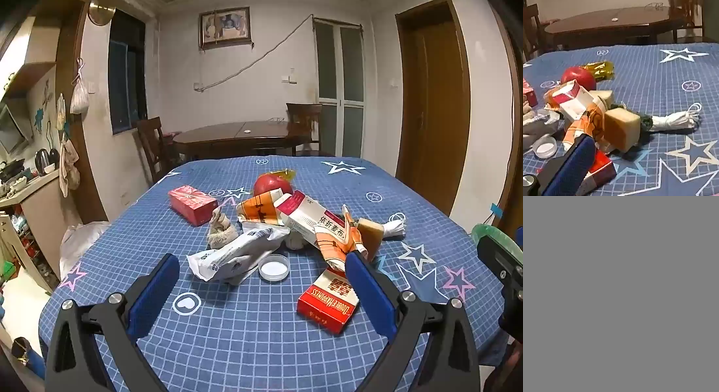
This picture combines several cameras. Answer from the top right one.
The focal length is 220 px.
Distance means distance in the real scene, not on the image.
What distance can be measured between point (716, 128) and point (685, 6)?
211.4 centimetres

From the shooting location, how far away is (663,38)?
7.583 feet

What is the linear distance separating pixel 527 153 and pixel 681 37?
2.291 meters

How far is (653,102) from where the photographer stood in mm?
425

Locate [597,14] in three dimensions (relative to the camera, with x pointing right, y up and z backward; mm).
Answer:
(-246, 744, -1878)

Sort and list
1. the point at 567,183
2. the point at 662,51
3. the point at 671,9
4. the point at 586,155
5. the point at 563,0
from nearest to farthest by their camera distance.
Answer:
the point at 567,183 → the point at 586,155 → the point at 662,51 → the point at 671,9 → the point at 563,0

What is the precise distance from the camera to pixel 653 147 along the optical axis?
11.79 inches

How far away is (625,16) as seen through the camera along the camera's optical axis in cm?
153.5

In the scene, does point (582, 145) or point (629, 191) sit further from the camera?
point (629, 191)

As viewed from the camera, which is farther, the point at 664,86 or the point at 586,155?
the point at 664,86

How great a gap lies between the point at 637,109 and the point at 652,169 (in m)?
0.165

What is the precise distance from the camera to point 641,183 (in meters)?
0.245

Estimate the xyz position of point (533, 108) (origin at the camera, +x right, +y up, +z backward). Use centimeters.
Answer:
(-20.6, -2.9, -46.9)

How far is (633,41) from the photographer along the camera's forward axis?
1.271 meters

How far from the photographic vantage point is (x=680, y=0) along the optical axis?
206.3cm

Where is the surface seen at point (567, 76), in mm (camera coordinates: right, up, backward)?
(-111, 41, -435)

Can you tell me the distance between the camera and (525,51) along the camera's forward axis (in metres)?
1.900

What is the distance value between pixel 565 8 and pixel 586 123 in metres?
2.418

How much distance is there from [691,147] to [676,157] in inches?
1.24

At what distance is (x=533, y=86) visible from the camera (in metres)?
0.601

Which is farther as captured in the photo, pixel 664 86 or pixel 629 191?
pixel 664 86

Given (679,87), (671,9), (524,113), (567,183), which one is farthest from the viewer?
(671,9)

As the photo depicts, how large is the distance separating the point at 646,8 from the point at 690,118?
1.927m
